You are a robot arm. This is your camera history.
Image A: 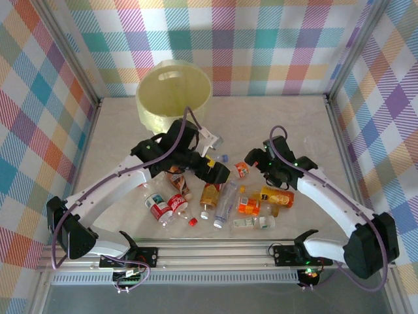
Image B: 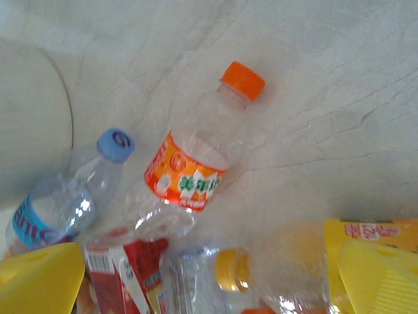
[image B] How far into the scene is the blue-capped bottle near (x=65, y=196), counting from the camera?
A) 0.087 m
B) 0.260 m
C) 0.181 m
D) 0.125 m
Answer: B
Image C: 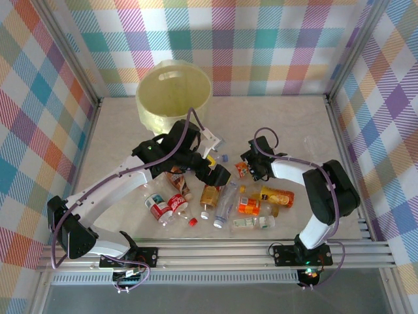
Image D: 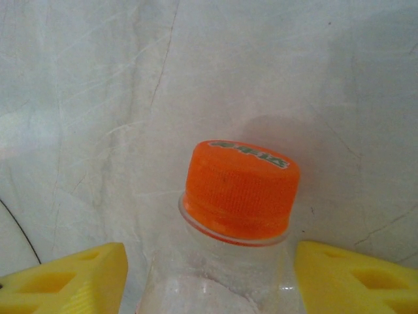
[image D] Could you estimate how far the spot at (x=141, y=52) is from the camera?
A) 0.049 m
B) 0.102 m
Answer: B
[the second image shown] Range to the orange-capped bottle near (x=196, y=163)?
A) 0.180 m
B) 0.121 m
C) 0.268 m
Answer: A
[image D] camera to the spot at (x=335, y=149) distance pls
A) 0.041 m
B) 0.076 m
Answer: B
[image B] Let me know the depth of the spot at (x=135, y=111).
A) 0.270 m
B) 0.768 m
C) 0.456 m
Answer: A
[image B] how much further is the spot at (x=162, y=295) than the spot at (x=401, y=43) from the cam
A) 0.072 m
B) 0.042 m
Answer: A
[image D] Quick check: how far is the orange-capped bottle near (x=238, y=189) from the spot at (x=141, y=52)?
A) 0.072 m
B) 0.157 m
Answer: A
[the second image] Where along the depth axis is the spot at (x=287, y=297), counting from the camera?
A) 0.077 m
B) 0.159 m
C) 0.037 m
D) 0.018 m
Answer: B
